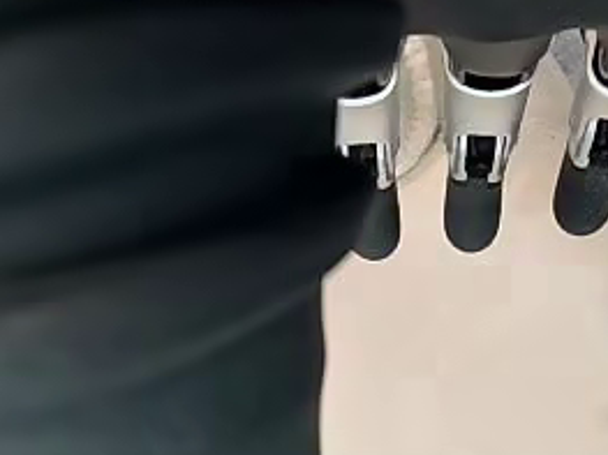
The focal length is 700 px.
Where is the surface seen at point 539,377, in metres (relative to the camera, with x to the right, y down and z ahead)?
(0.117, 0.075, 0.329)

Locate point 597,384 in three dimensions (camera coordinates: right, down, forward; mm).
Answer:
(142, 76, 317)

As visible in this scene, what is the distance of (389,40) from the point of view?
71 millimetres

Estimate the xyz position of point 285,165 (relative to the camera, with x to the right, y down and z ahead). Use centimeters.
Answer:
(-0.1, -0.5, 6.3)

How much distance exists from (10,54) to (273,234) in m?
0.024

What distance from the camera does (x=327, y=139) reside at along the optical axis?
6.5 cm

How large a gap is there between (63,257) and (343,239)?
0.024 meters

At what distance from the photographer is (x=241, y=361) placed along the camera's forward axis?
0.215 feet

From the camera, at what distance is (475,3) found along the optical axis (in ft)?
0.266

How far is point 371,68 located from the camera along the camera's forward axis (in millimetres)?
69

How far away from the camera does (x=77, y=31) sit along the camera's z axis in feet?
0.172

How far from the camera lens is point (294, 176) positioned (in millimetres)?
64

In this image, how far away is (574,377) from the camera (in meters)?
0.322

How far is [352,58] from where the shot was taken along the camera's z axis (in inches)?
2.59
